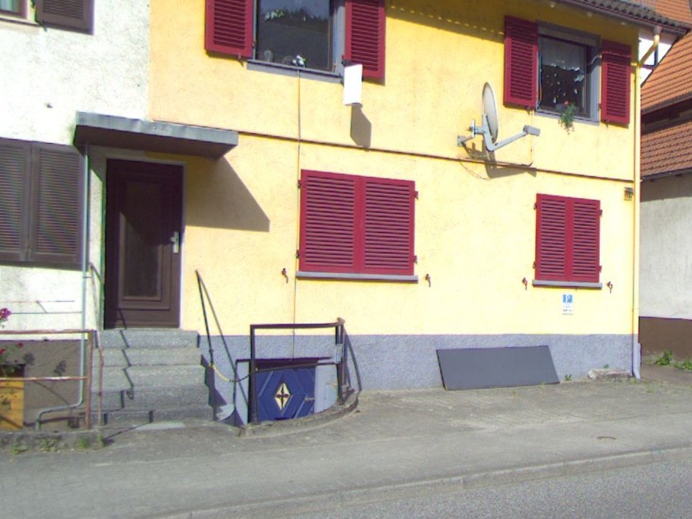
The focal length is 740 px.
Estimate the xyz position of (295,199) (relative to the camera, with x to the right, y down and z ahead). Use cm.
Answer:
(-62, -74, 972)

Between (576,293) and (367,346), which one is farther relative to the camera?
(576,293)

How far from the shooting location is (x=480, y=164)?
35.3ft

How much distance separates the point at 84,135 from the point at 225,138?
61.6 inches

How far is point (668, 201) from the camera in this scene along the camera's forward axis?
1455cm

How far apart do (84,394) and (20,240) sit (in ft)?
5.96

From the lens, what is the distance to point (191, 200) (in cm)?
925

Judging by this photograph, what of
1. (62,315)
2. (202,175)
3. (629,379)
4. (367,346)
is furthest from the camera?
(629,379)

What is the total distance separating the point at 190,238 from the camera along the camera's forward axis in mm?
9226

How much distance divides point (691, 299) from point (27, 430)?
11.6 metres

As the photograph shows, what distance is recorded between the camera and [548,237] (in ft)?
36.5

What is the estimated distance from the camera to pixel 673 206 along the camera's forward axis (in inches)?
569

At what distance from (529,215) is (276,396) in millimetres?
4535

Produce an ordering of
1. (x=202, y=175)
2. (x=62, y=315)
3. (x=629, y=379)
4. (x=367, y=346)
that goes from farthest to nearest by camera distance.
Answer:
1. (x=629, y=379)
2. (x=367, y=346)
3. (x=202, y=175)
4. (x=62, y=315)

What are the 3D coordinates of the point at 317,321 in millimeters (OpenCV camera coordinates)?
(-354, 786, 9773)

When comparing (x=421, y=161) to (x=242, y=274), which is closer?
(x=242, y=274)

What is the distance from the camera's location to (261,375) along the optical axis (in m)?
9.75

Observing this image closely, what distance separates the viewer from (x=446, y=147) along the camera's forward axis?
10637 mm

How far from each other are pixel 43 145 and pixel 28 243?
104cm

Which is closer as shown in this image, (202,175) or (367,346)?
(202,175)

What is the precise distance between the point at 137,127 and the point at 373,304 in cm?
373

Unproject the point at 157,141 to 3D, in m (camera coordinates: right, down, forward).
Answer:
(-2.06, -1.25, 8.65)

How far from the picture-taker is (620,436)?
683 centimetres
